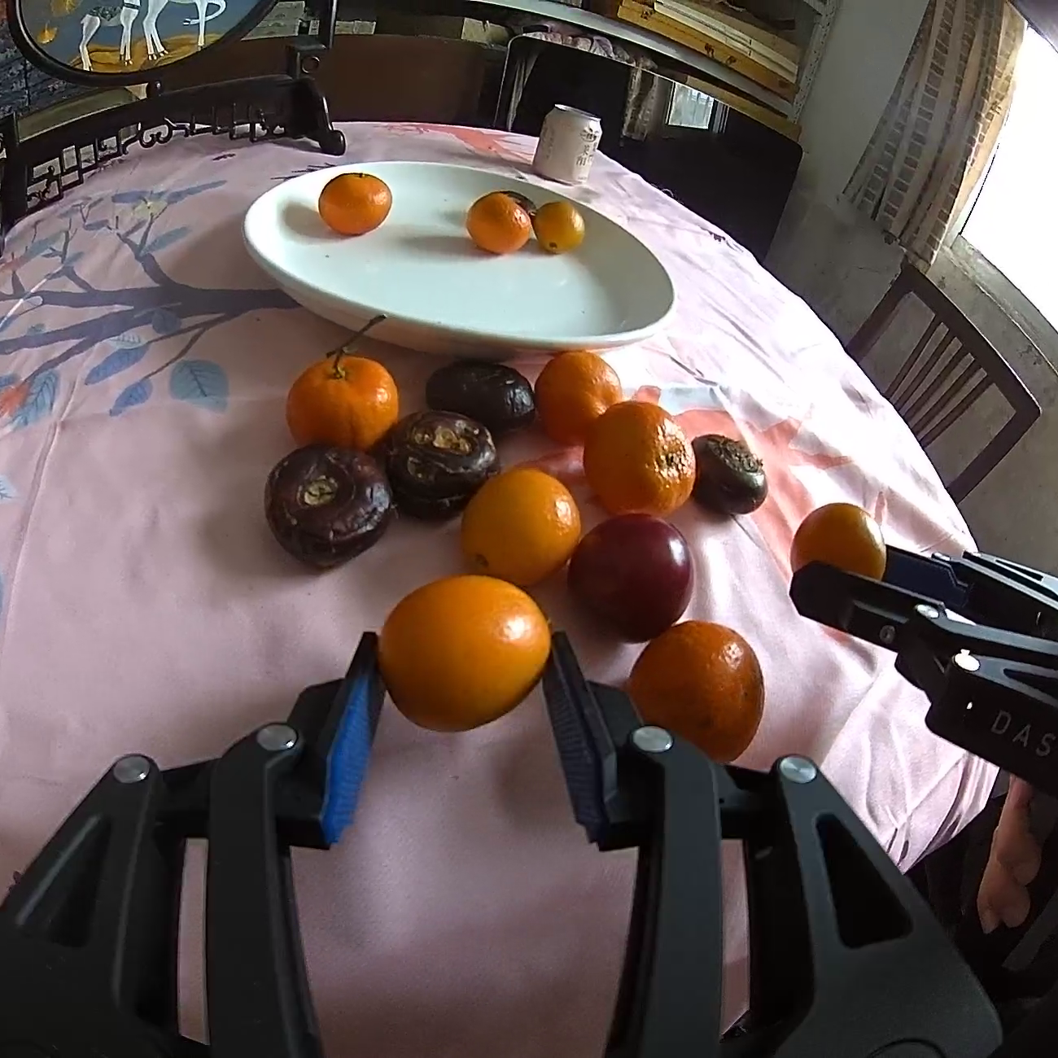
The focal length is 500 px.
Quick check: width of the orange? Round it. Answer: 4 cm
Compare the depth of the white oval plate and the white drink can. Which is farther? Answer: the white drink can
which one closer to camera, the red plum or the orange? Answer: the orange
